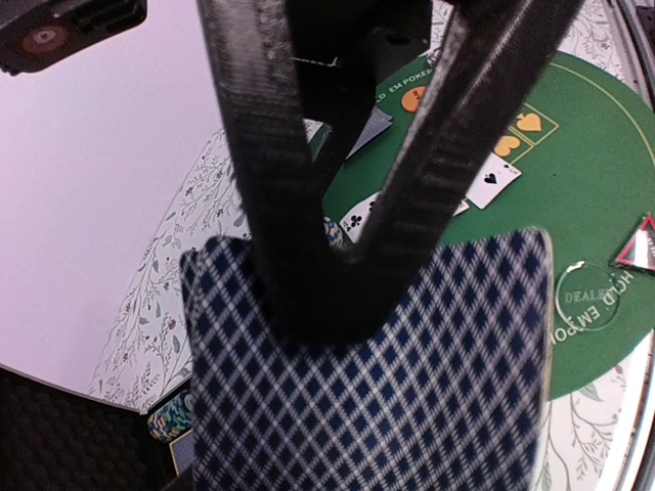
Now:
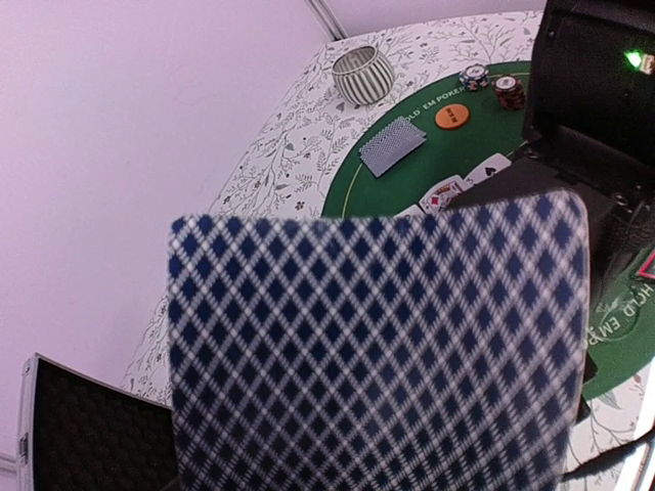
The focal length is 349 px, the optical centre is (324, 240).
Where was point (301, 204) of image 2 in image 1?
hidden
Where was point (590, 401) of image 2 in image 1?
[569, 394]
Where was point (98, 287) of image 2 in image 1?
[61, 287]
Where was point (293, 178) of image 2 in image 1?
hidden
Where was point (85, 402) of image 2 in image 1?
[48, 410]
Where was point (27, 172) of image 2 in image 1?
out of view
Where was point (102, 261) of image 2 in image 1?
[64, 260]
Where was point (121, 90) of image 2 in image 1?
[78, 81]
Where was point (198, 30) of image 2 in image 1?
[158, 17]
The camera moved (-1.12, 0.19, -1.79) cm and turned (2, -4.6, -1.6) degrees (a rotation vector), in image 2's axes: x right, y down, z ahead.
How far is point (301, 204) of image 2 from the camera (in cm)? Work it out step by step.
Match in image 1: hidden, so can't triangulate
Estimated depth ≈ 51.6 cm
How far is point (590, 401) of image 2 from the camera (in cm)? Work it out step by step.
Match in image 1: (569, 394)
Lens distortion: too large to triangulate
Estimated depth ≈ 20.7 cm
